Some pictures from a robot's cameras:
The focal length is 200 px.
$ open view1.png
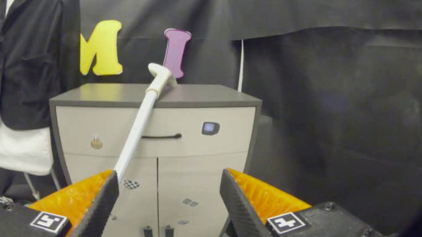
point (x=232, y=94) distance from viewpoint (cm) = 59.3
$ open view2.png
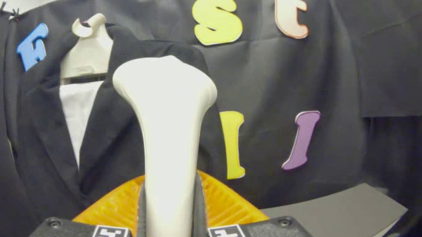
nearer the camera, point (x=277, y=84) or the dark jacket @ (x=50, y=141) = dark jacket @ (x=50, y=141)
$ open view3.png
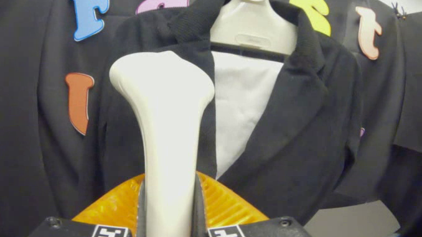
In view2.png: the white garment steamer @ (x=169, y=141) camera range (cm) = 12.0
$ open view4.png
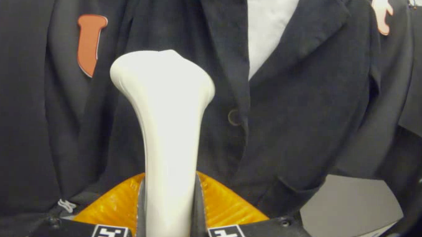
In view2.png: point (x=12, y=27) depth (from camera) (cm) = 56.5
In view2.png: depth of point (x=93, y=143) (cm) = 25.7
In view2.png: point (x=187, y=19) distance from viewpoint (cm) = 70.3
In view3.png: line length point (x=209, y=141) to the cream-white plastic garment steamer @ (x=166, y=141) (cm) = 11.0
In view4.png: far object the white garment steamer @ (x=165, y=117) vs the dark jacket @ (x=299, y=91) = dark jacket
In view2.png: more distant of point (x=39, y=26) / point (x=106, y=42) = point (x=39, y=26)
